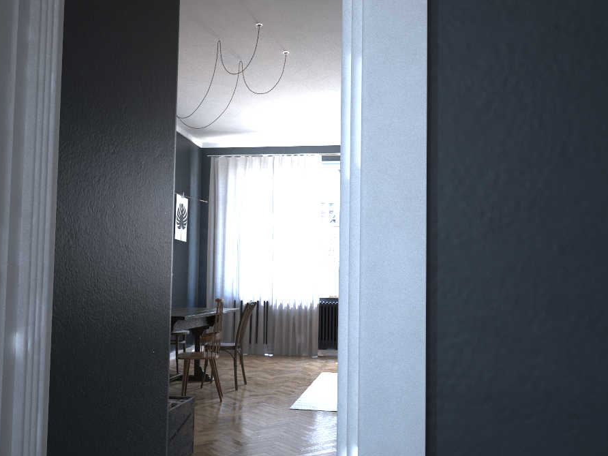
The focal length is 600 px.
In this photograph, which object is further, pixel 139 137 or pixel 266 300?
pixel 266 300

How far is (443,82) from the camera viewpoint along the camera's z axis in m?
0.72

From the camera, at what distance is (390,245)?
68cm

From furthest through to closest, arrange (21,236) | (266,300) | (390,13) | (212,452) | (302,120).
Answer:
(266,300), (302,120), (212,452), (21,236), (390,13)

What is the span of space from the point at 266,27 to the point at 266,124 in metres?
2.92

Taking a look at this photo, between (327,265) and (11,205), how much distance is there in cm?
703

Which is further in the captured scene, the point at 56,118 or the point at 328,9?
the point at 328,9

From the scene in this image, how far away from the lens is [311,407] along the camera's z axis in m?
4.79

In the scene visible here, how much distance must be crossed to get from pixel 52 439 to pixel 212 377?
159 inches

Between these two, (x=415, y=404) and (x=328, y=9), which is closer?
(x=415, y=404)

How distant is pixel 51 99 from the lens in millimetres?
1857

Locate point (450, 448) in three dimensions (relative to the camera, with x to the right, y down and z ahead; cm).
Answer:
(17, 25, 68)

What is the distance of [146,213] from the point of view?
267cm

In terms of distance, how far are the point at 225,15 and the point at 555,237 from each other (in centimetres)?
433

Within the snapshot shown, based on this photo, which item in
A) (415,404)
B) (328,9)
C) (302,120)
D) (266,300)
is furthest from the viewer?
(266,300)

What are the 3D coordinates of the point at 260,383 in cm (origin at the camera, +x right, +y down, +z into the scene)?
(-43, 154, 593)

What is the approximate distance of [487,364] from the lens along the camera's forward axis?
68 cm

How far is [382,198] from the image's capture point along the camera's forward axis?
689mm

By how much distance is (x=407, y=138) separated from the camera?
69cm

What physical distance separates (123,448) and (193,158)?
6.49m

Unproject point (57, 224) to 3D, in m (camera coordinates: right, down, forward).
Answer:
(-0.80, -0.01, 1.98)

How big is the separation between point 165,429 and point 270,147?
622 cm

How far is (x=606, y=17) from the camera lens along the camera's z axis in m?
0.70
